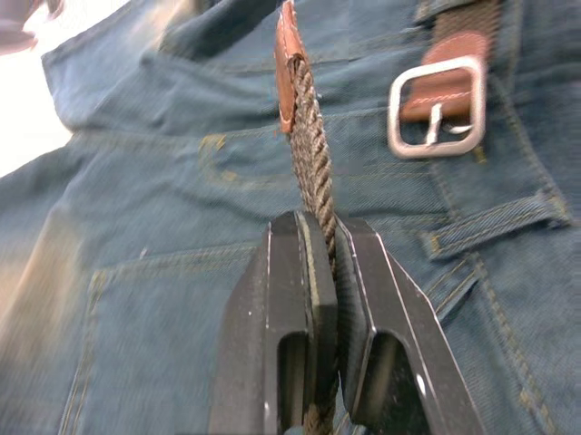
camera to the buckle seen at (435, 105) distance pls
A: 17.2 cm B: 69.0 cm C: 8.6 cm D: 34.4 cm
A
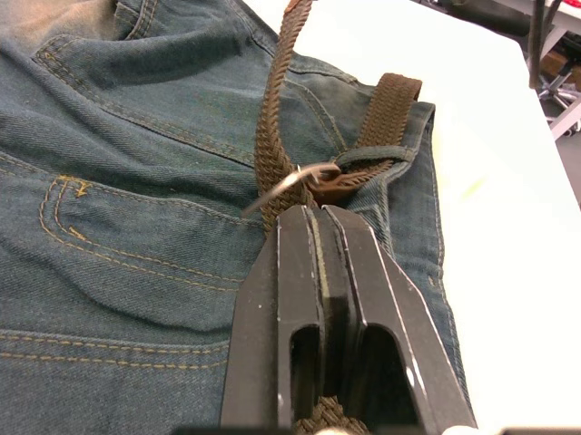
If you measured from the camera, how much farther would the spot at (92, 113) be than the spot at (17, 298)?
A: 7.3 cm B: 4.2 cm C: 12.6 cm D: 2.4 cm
A
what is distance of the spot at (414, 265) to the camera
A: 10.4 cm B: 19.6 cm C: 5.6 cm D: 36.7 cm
B
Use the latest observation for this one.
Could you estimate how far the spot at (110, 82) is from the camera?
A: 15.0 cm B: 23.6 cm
B
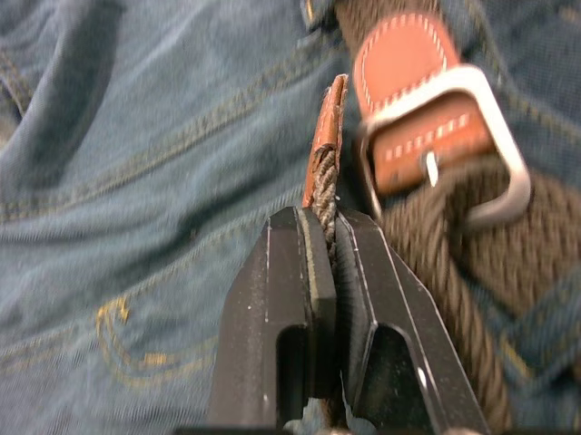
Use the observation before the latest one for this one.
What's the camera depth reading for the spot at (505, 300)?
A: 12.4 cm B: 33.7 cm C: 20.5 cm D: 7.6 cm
C
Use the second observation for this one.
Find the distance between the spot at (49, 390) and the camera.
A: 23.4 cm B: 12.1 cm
B
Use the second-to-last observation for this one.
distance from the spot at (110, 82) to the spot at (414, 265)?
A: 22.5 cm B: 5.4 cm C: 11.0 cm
A
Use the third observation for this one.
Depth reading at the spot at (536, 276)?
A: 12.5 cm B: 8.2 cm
B
